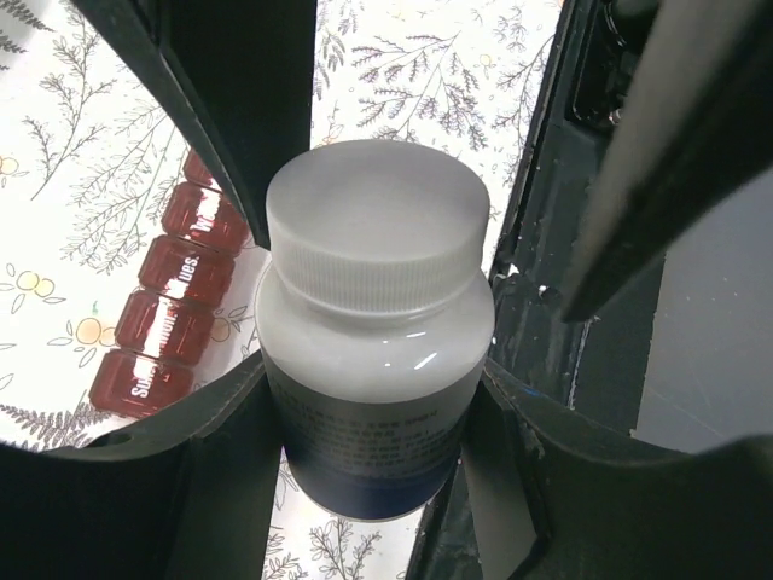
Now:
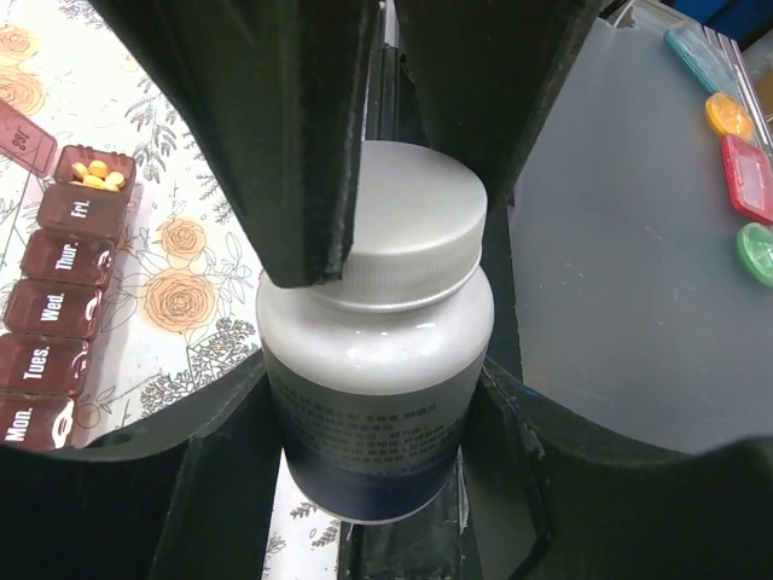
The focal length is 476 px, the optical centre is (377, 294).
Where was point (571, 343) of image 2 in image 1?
[704, 367]
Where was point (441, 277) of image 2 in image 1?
moved
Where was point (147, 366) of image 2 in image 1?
hidden
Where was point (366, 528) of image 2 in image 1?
[452, 501]
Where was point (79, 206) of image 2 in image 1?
hidden
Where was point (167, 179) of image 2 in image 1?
[328, 97]
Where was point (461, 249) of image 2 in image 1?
moved
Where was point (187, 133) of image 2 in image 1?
[357, 48]
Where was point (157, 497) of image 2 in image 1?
on the gripper
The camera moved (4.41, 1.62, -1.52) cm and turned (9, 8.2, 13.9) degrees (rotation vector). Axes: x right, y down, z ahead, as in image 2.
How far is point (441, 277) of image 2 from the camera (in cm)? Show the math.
Match in image 1: it moved, so can't triangulate
Depth by eye: about 7.7 cm
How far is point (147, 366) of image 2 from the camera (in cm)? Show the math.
Match in image 1: hidden, so can't triangulate
Depth by eye: about 26.0 cm
